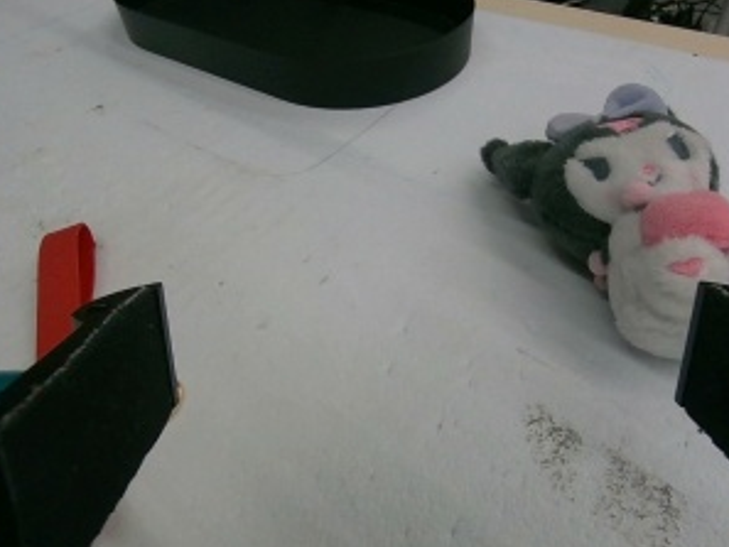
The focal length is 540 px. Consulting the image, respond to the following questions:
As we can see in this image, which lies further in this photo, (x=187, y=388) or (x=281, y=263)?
(x=281, y=263)

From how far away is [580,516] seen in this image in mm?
154

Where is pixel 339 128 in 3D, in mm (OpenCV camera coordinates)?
(-14, -83, 306)

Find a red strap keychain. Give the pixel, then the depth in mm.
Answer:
(65, 283), 220 mm

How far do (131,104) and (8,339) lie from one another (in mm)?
184

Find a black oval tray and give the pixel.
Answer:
(303, 35)

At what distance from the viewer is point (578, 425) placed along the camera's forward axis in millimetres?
174

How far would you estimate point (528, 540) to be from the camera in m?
0.151

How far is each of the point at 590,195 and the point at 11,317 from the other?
0.236 m

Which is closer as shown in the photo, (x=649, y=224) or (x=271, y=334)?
(x=649, y=224)

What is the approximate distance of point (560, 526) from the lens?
153mm

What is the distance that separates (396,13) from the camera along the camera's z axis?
0.405 meters

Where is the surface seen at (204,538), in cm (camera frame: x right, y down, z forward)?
(-4.8, 7.9, 15.8)

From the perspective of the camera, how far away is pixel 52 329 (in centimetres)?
20.6

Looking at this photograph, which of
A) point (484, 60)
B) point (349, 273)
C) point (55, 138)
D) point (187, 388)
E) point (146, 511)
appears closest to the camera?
point (146, 511)

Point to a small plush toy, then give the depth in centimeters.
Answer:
(644, 202), 17.7 centimeters

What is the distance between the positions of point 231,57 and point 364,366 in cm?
23.6

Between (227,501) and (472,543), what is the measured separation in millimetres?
75

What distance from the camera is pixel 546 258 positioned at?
0.743 ft

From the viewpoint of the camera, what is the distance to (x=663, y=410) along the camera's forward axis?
0.175m
